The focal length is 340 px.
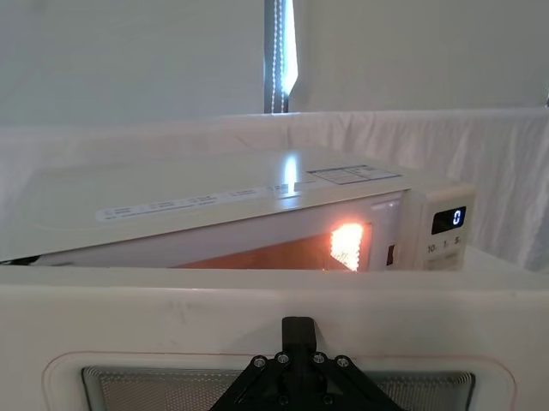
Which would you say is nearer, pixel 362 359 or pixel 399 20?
pixel 362 359

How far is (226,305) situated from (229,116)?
46.0 centimetres

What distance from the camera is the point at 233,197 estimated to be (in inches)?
12.29

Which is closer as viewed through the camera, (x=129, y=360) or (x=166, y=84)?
(x=129, y=360)

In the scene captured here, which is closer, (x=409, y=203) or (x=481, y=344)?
(x=481, y=344)

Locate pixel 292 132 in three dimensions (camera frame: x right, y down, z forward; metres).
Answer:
(0.026, -0.132, 0.616)

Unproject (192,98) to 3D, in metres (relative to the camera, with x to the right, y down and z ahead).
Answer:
(-0.186, -0.233, 0.741)

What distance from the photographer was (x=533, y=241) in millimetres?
1144

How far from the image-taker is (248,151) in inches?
22.26

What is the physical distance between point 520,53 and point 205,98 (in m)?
0.974

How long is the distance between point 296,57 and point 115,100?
0.423m

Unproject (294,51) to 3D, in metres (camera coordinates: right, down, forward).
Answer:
(0.041, -0.369, 0.812)

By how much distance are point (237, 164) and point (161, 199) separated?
0.159 meters

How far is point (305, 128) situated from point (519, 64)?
86.7 centimetres

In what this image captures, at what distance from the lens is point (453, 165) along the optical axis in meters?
0.855

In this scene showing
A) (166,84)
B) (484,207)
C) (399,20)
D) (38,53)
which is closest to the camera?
(38,53)

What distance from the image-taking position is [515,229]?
42.02 inches

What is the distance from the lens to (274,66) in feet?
2.649

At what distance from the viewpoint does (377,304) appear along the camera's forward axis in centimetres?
17.0

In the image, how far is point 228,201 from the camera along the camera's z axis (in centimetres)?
29.8

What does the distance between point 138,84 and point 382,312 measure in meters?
0.684

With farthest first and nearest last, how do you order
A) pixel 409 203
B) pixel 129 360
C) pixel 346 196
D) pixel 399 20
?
pixel 399 20, pixel 409 203, pixel 346 196, pixel 129 360

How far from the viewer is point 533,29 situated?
1018mm
